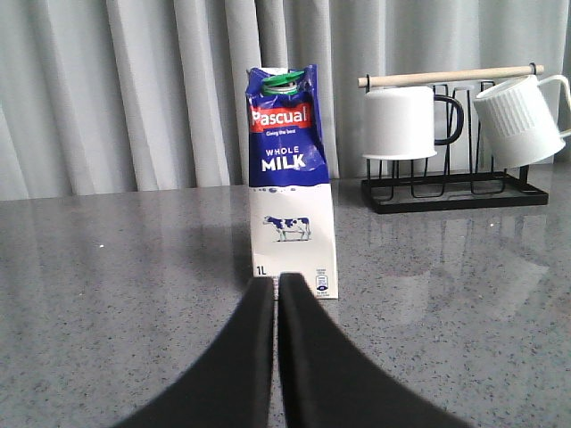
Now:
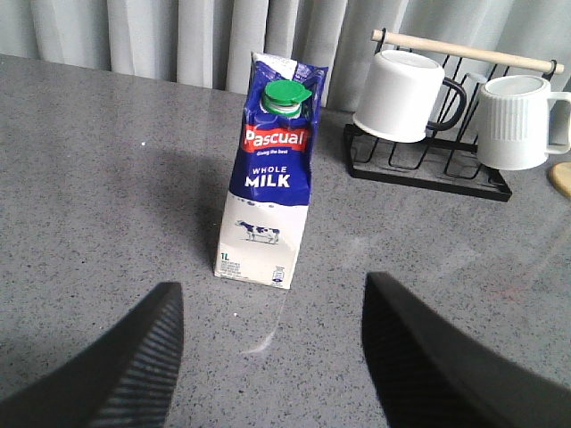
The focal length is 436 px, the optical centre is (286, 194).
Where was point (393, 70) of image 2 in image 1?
[384, 96]
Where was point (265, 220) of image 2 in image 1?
[291, 209]
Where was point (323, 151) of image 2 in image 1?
[345, 203]
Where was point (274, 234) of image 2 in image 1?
[304, 225]
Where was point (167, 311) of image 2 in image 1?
on the gripper
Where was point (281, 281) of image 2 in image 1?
[326, 288]
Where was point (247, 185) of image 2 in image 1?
[264, 169]
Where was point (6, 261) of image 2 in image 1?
[43, 323]
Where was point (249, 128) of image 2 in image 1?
[254, 110]
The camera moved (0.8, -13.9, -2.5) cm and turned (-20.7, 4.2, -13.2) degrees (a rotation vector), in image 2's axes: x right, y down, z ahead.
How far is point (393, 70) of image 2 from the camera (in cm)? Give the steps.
In image 1: (384, 96)
Lens distortion: small
With the camera's turn undone = (384, 96) rotated by (20.7, -4.2, 13.2) degrees = (405, -61)
Parallax in y = -61 - 70 = -131 px
Pixels from centre = -61 - 194 = -255 px
Depth = (focal length × move down - pixels from centre × move ahead) / parallax = (436 × (-13.9) - (-255) × (-2.5)) / (-131) = (-6060.4 - 637.5) / (-131) = -6697.9 / (-131) = 51.1 cm
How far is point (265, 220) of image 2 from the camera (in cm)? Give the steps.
In image 1: (291, 209)
Lens distortion: small
With the camera's turn undone = (291, 209) rotated by (20.7, -4.2, 13.2) degrees = (274, 44)
Parallax in y = 44 - 220 = -176 px
Pixels from centre = 44 - 194 = -150 px
Depth = (focal length × move down - pixels from centre × move ahead) / parallax = (436 × (-13.9) - (-150) × (-2.5)) / (-176) = (-6060.4 - 375) / (-176) = -6435.4 / (-176) = 36.6 cm
